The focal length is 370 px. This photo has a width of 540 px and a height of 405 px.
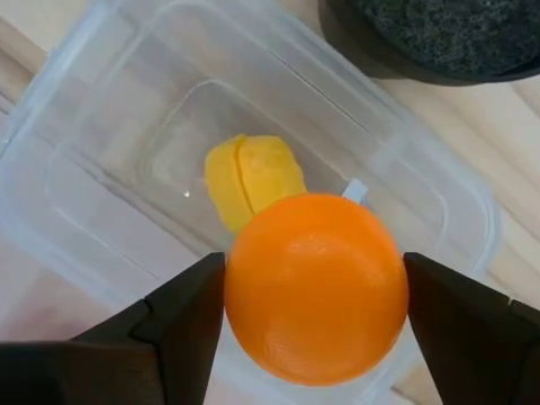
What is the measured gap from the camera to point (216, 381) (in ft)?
0.76

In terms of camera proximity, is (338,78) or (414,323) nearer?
(414,323)

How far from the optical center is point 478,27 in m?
0.14

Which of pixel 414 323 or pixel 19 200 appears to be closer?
pixel 414 323

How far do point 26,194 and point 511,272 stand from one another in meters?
0.31

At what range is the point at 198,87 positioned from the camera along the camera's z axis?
0.21 m

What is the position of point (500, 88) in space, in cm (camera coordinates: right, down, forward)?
(14.5, -7.2, 22.2)

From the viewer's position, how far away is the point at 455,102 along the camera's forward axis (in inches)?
8.71

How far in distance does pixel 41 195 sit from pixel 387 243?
201 millimetres

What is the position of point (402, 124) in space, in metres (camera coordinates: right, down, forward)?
(0.081, -0.048, 0.221)

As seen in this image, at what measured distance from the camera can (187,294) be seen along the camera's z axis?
0.252 feet

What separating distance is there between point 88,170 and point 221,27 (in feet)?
0.36

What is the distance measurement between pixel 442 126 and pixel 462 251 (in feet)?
0.27

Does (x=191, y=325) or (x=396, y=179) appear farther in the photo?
(x=396, y=179)

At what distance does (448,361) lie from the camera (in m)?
0.08

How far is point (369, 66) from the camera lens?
0.706ft

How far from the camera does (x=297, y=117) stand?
0.710ft

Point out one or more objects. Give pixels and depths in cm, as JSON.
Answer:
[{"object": "tupperware", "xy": [43, 169], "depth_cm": 21.1}, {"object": "round orange fruit", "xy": [314, 286], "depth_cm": 8.7}, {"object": "yellow fruit", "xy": [253, 178], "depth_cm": 16.9}]
